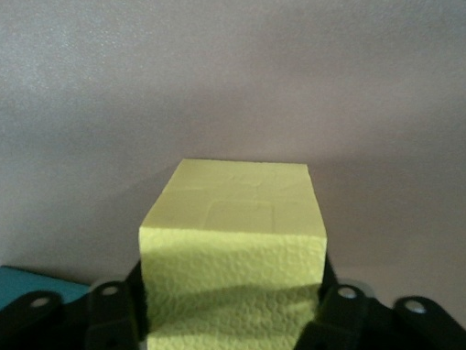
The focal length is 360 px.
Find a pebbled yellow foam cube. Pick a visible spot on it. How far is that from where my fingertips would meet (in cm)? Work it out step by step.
Where the fingertips would meet: at (237, 268), depth ≈ 16.4 cm
Pebbled yellow foam cube: at (233, 235), depth ≈ 11.5 cm
Ahead = object depth - fingertip depth = 11.5 - 16.4 = -4.9 cm
Right of the fingertips ≈ 0.2 cm
Down from the fingertips ≈ -3.0 cm
Total distance = sqrt(ahead^2 + right^2 + down^2) = sqrt((-4.9)^2 + 0.2^2 + (-3.0)^2) = 5.7 cm
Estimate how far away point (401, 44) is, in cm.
15.5
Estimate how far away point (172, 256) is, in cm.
11.6
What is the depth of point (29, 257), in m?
0.190
